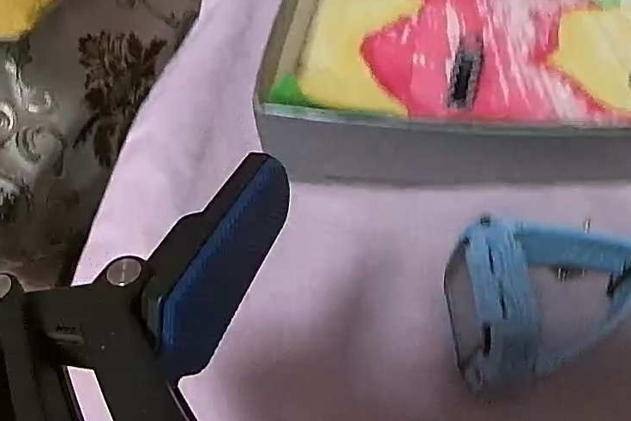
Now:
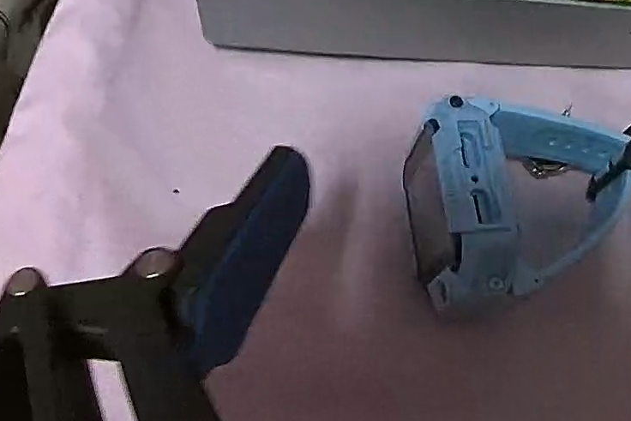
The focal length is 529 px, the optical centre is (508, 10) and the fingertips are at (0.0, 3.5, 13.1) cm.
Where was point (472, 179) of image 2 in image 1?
[498, 282]
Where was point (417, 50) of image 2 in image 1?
[453, 178]
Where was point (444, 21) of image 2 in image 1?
[477, 152]
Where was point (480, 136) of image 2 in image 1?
[506, 249]
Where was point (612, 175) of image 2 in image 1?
[626, 274]
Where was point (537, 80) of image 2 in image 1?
[559, 198]
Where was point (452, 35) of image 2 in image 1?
[483, 164]
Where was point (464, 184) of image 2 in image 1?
[491, 286]
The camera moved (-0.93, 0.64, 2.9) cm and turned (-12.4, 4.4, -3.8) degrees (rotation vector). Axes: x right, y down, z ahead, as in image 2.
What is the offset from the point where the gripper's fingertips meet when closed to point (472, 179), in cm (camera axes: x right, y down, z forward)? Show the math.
Match in image 1: (498, 282)
Lens distortion: too large to triangulate
Estimated depth ≈ 11.5 cm
Right of the camera = (x - centre x) · depth / focal length = (472 - 508) · 11.5 / 529 = -0.8 cm
Down from the camera = (y - centre y) · depth / focal length = (179 - 10) · 11.5 / 529 = 3.7 cm
Offset = (right, down, depth) - fingertips = (-0.8, 3.7, 11.5) - (0.0, 3.5, 13.1) = (-0.8, 0.2, -1.6) cm
If I closed now, would that point be between the fingertips? yes
